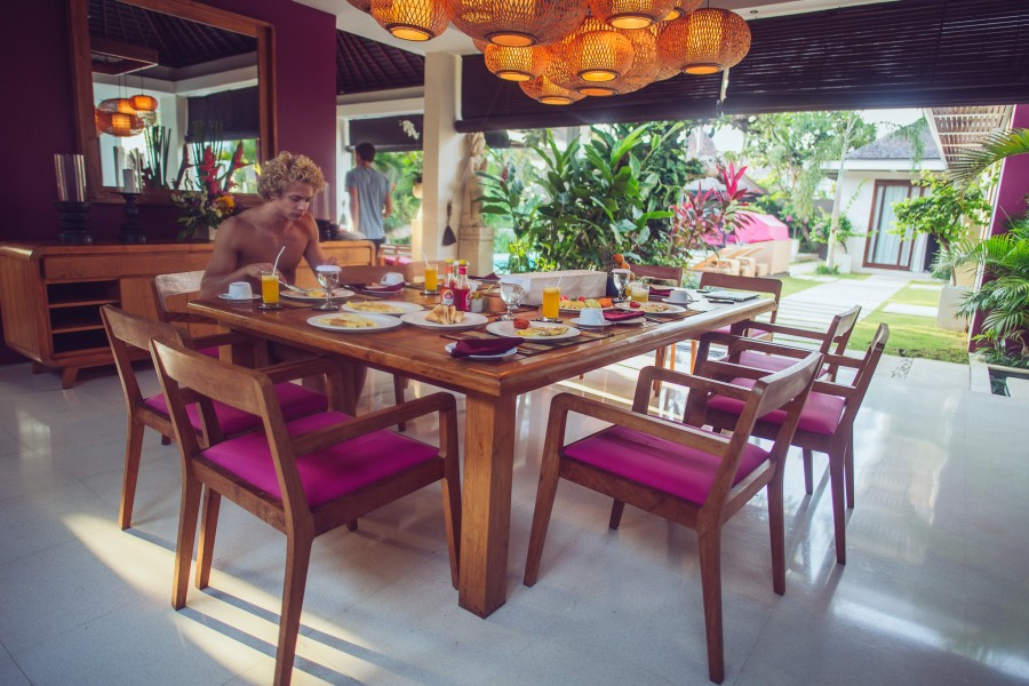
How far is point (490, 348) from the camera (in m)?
1.532
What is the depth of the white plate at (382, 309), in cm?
217.2
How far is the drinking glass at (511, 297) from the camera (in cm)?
215.4
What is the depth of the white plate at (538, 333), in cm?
183.6
